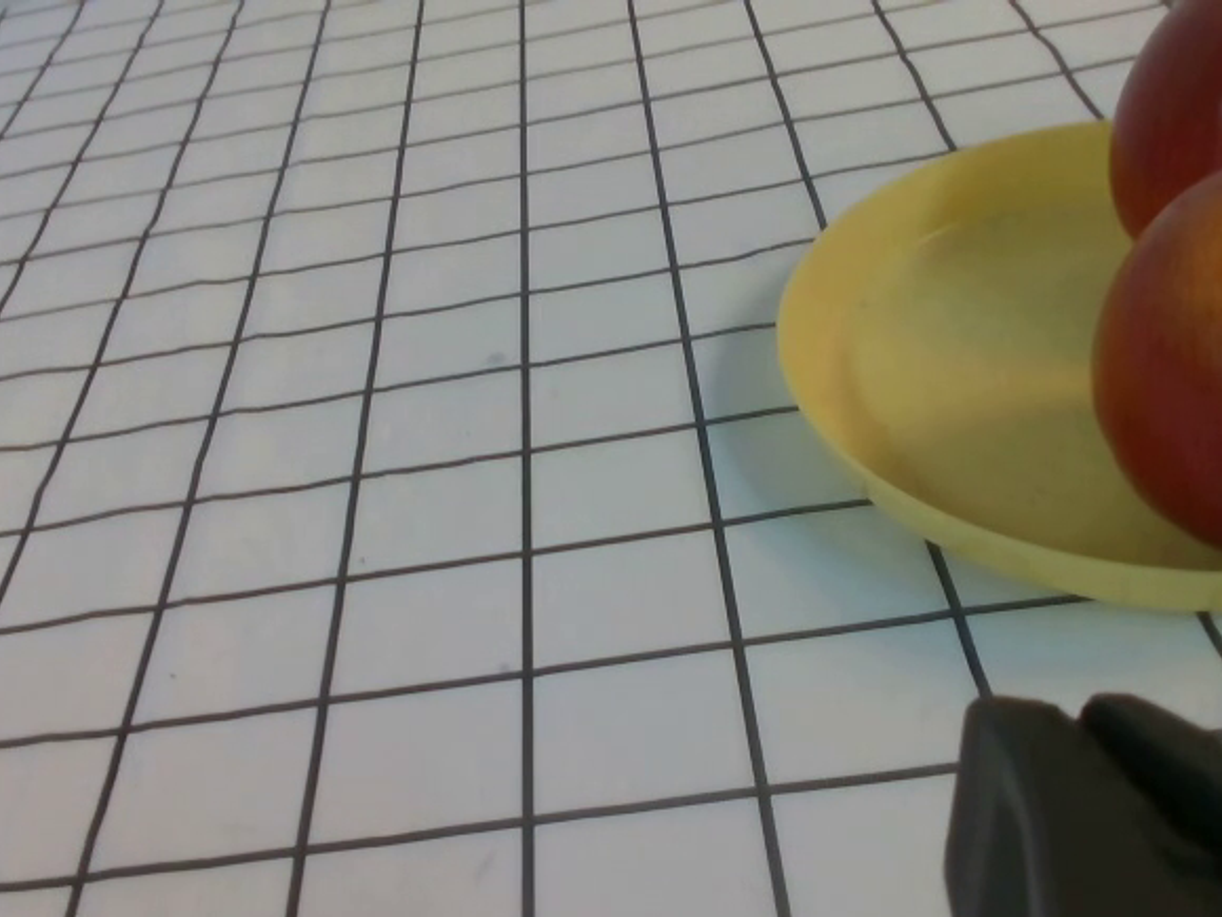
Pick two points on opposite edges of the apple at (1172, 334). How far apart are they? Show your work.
Actual size ≈ 6.5 cm
Opposite edges: (1172, 203), (1172, 519)
Apparent size = 519 − 203 = 316 px
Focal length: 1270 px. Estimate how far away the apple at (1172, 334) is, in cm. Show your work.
Depth = focal length × actual size ÷ apparent size = 1270 × 6.5 ÷ 316 = 26.1 cm
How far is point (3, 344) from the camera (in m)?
0.463
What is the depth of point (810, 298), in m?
0.351
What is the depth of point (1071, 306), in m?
0.346
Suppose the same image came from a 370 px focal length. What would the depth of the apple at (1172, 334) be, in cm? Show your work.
Depth = focal length × actual size ÷ apparent size = 370 × 6.5 ÷ 316 = 7.6 cm
